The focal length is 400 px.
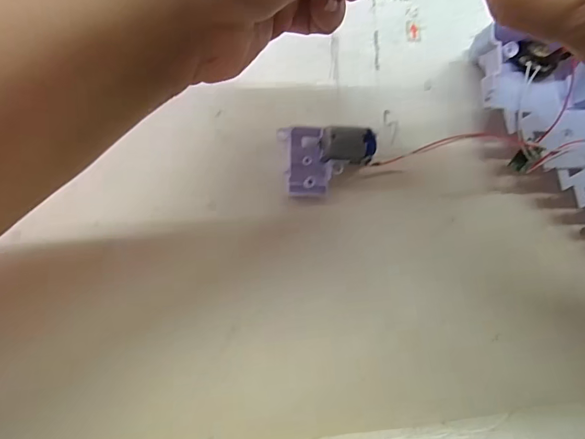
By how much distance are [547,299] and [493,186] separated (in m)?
0.075

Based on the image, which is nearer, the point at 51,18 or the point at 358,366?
the point at 51,18

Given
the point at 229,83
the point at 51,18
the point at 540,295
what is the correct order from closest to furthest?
the point at 51,18 < the point at 229,83 < the point at 540,295

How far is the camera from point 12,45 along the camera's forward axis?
0.088 metres

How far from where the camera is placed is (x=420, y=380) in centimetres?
22.1

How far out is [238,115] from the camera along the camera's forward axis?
0.213m

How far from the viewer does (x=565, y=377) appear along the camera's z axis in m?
0.235

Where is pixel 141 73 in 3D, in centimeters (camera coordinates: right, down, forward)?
(-4.2, -4.1, 11.3)

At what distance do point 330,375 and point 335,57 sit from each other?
6.87 inches

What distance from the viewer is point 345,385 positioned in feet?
0.706

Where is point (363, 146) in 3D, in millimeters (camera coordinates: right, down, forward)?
(36, -37, 203)

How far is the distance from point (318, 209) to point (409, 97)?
8.4cm

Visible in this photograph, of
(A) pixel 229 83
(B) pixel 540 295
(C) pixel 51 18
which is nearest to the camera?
(C) pixel 51 18

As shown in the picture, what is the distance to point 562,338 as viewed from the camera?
23.8cm

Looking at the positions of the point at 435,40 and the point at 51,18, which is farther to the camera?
the point at 435,40

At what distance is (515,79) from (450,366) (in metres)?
0.162

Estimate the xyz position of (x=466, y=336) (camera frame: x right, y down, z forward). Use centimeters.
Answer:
(9.8, 6.6, 22.5)

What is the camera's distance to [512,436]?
0.224m

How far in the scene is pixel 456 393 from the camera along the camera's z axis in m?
0.223

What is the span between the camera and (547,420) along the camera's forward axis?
228 mm

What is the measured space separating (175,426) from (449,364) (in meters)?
0.148

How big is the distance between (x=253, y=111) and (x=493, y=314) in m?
0.177
